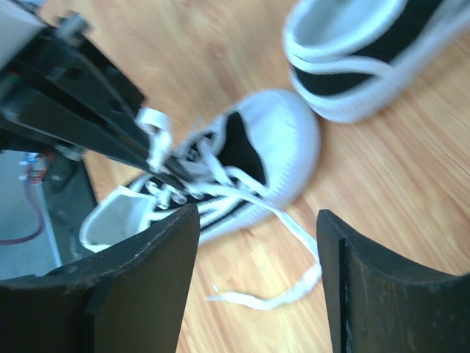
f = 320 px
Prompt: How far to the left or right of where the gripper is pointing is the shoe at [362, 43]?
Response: 0.059 m to the right.

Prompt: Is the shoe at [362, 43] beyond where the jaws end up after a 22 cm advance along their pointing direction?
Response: No.

